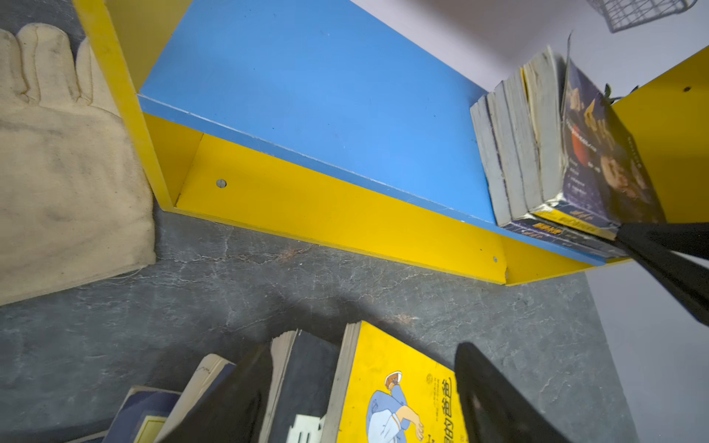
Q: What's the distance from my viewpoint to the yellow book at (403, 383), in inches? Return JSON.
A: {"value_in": 9.4}
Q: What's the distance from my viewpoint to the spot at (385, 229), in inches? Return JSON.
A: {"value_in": 13.5}
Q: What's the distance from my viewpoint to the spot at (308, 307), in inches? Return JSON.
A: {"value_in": 10.6}
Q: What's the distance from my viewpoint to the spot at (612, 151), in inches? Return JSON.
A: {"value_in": 10.7}
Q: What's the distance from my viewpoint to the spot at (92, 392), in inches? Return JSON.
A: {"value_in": 7.1}
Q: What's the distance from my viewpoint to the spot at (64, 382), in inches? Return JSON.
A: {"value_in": 6.9}
